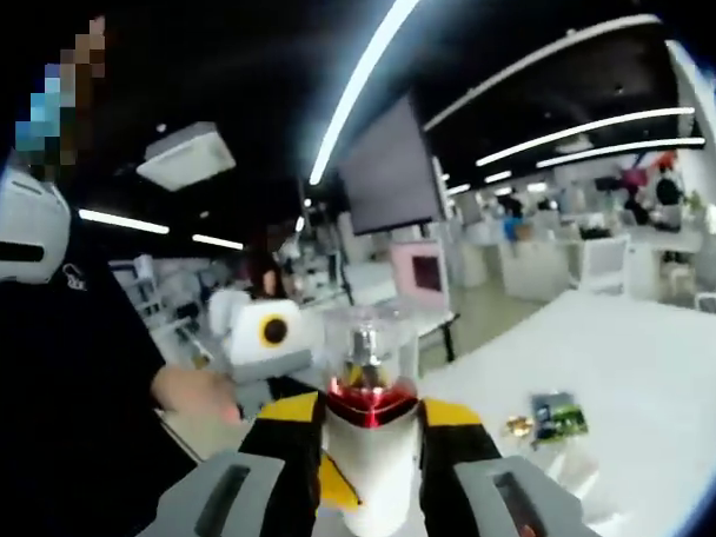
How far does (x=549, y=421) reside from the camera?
32.2 cm

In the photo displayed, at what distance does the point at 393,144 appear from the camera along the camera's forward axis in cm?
67.5

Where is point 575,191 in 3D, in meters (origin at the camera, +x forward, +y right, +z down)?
(3.012, 3.783, -1.462)

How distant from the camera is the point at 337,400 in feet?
0.28

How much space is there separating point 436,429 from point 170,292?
18.987 ft

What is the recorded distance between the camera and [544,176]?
3530 mm

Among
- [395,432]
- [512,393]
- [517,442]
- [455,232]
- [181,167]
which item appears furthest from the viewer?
[455,232]

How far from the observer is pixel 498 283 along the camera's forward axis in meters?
3.40

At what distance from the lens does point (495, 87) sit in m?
2.30

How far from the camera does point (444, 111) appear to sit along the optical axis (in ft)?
9.63

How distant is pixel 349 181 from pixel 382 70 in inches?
79.28

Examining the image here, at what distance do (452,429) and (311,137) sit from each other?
3.62 metres

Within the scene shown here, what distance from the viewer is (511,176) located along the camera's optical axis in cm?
416.0

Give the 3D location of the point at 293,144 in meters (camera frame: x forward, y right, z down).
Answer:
(3.148, -0.918, -1.761)

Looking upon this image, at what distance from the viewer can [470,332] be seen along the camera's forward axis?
2327 millimetres

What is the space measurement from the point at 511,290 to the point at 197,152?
3959mm

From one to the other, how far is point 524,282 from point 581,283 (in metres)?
1.36

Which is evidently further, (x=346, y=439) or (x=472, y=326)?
(x=472, y=326)

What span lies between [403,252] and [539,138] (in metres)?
4.71

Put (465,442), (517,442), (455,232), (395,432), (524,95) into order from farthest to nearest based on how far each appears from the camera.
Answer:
(455,232) → (524,95) → (517,442) → (395,432) → (465,442)

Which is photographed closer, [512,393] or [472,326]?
[512,393]

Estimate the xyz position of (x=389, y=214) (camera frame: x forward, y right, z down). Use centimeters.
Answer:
(78.1, 9.8, -17.1)

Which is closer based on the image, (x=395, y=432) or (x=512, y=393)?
(x=395, y=432)
